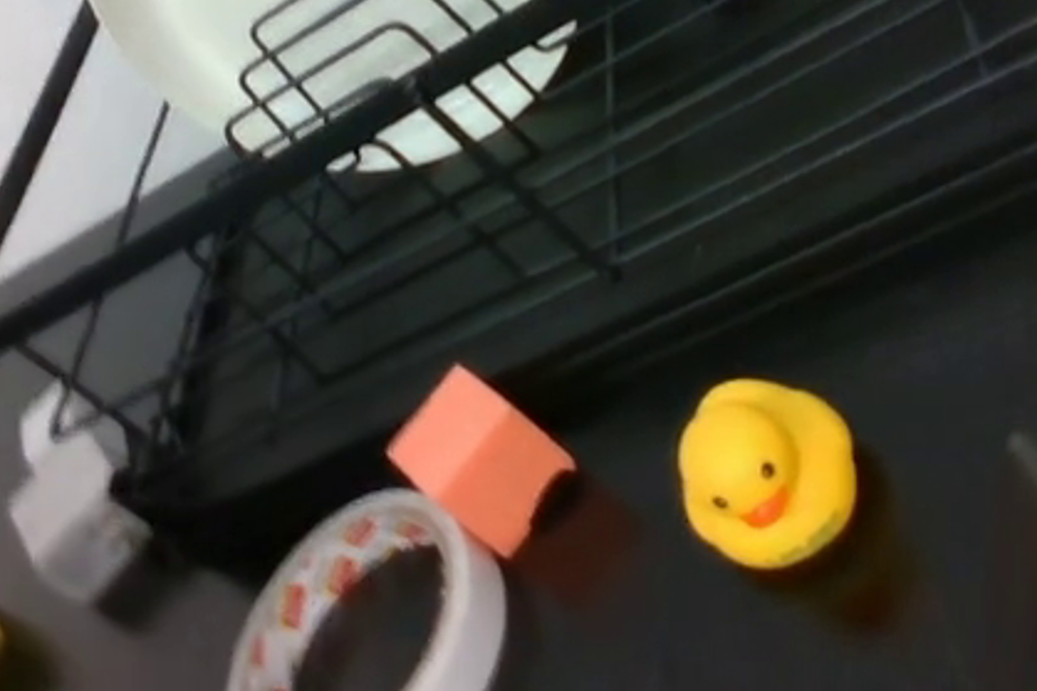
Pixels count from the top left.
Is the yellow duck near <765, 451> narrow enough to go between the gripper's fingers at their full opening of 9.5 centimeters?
Yes.
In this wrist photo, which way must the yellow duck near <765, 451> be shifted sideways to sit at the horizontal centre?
left
